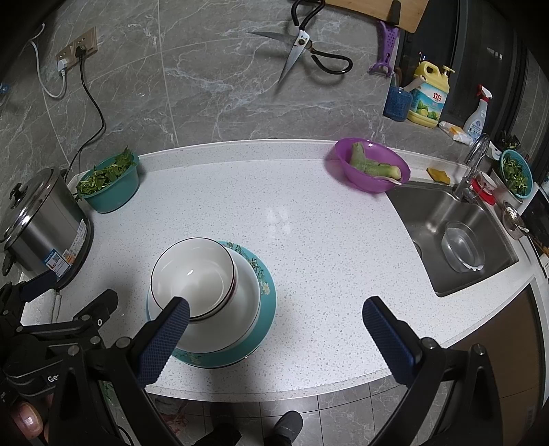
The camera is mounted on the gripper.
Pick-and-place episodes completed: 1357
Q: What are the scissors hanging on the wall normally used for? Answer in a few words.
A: Cutting things
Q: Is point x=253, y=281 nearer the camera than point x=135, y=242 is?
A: yes
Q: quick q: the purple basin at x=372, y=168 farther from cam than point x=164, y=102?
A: yes
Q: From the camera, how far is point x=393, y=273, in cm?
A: 39.5
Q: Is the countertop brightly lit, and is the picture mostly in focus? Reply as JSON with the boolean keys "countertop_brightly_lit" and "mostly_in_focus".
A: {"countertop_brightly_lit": true, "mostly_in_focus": true}
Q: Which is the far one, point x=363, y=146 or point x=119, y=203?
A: point x=363, y=146
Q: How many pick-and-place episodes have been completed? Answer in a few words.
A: 1357 episodes
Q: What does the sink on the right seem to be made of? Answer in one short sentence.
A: The sink seems to be made of stainless steel.
